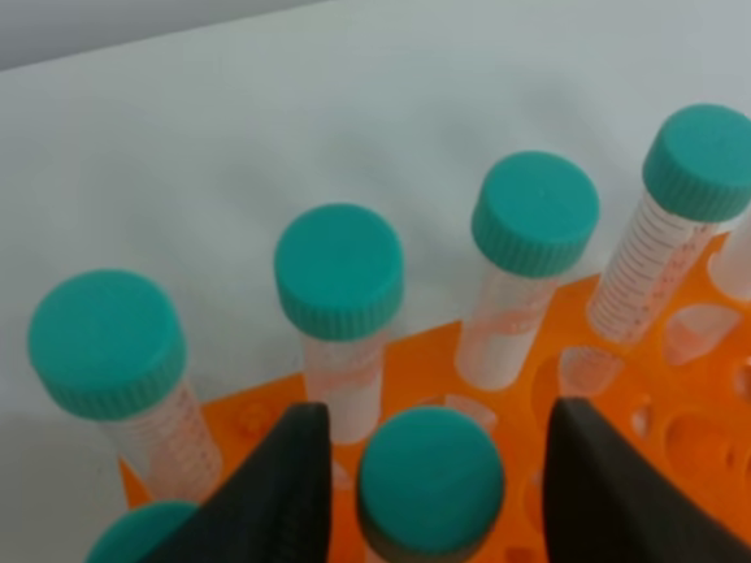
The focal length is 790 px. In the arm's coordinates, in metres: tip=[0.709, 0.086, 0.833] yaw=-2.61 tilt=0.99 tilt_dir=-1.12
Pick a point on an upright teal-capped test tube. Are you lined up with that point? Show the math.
Upright teal-capped test tube: pixel (432, 483)
Going straight down, the gripper lands at: (440, 458)
Error right in the image ≈ -0.004 m
Error up in the image ≈ -0.010 m
Image right, in the arm's axes = (cos(yaw), sin(yaw)) = (cos(-2.61), sin(-2.61)) = (-0.862, -0.507)
Image up, in the arm's axes = (-sin(yaw), cos(yaw)) = (0.507, -0.862)
Move = error right · image right + error up · image up = -0.004 · (-0.862, -0.507) + (-0.010) · (0.507, -0.862) = (-0.002, 0.011) m
Goal = tip + move = (0.709, 0.086) + (-0.002, 0.011) = (0.707, 0.097) m
Distance to move = √((-0.002)² + 0.011²) = 0.011 m
Lined up (within 0.02 m)? 0.011 < 0.02, so yes
